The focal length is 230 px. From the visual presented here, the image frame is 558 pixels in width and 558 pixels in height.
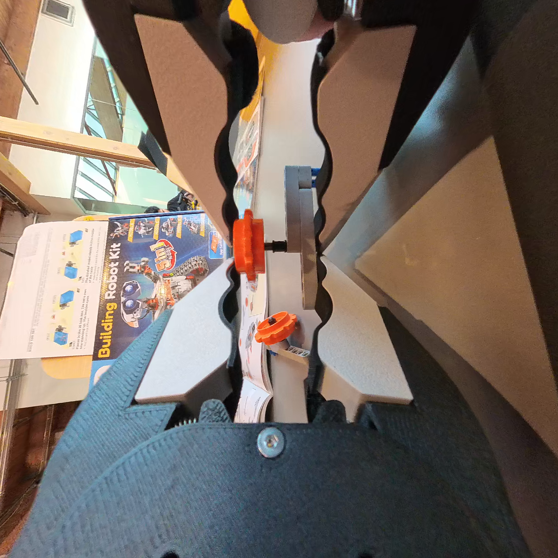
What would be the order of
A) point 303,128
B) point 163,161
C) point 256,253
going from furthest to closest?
point 163,161 → point 303,128 → point 256,253

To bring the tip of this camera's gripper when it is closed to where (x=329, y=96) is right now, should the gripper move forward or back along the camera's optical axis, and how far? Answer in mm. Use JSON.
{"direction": "back", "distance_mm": 79}

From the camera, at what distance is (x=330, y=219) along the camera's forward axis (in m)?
0.11

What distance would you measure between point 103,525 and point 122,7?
0.382ft

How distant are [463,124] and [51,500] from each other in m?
0.16

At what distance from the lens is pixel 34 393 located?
342.3 centimetres

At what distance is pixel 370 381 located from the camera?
0.07 metres

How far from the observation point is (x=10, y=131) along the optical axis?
2368mm

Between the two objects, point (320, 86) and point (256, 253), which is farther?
point (256, 253)

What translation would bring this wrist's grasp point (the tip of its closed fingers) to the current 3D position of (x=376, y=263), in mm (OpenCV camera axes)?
(53, 6, -28)

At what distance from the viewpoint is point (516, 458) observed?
2.79 inches

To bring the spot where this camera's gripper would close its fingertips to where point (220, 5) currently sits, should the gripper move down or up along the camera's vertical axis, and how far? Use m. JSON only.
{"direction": "up", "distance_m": 0.061}

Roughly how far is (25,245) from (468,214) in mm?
740

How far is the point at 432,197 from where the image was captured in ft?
0.32

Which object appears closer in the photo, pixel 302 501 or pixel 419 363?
pixel 302 501

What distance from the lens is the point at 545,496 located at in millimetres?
65

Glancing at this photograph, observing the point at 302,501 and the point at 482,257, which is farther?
the point at 482,257

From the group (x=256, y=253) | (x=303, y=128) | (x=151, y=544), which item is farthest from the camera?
(x=303, y=128)

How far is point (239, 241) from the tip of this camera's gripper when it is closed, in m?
0.04

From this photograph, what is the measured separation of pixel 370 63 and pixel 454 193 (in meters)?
0.06

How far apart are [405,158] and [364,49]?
5.9cm

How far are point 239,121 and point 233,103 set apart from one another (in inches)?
17.95

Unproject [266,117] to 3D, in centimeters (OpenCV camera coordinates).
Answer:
(-1.7, -21.0, 30.6)

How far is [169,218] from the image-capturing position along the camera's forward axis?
0.43 metres

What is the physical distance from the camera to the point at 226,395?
0.08m

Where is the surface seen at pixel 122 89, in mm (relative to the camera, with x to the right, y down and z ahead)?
(-2896, -3515, 4340)

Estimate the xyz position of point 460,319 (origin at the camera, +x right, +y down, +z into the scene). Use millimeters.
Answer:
(67, 15, 86)
